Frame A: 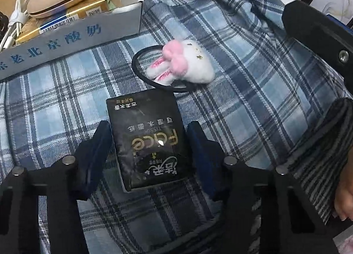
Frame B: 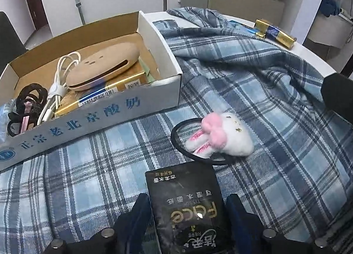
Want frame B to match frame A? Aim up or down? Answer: down
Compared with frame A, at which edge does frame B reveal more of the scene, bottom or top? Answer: top
